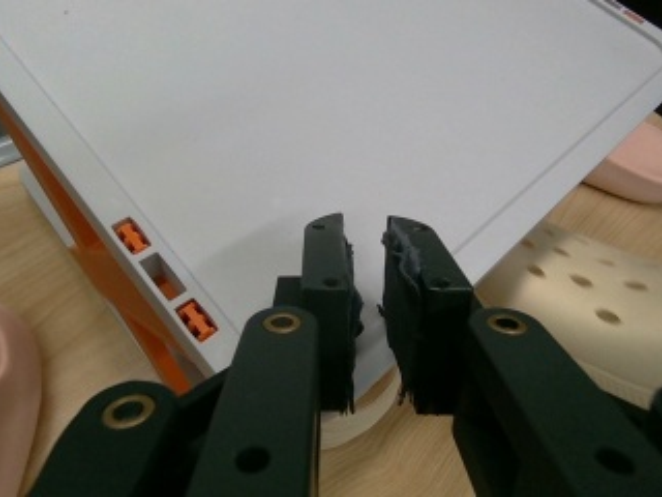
* **depth of the surface at (162, 230):** 10.9 cm
* **the surface at (193, 98) depth estimate:** 12.3 cm
* **the surface at (162, 230) to the white box lid at (317, 114) dist:** 5.6 cm
* **lens-to-surface at (25, 404) distance:** 21.1 cm
* **the white box lid at (317, 114) vs the surface at (32, 237) nearer camera:** The white box lid at (317, 114)
* **farther from lens, the surface at (164, 168) or the surface at (3, 386):** The surface at (3, 386)
